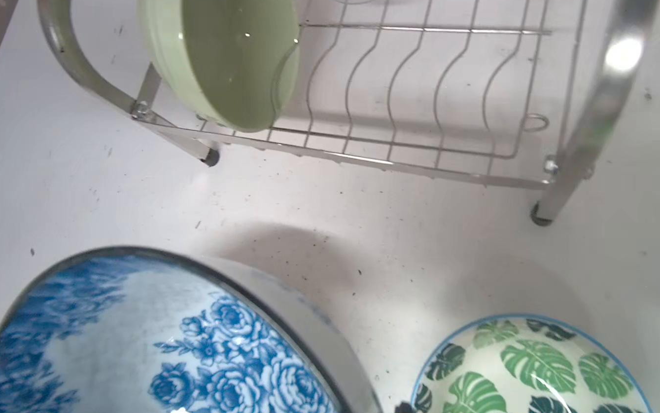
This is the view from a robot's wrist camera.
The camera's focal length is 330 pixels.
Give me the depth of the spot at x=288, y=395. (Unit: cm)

about 12.1 cm

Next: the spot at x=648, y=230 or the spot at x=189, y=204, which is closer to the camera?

the spot at x=648, y=230

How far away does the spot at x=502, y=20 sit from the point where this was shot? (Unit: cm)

about 26.5 cm

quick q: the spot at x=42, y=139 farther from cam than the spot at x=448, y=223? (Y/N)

Y

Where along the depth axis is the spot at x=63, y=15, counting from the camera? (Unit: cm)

about 24.6 cm

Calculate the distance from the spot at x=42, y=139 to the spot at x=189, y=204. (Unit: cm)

about 25.7 cm

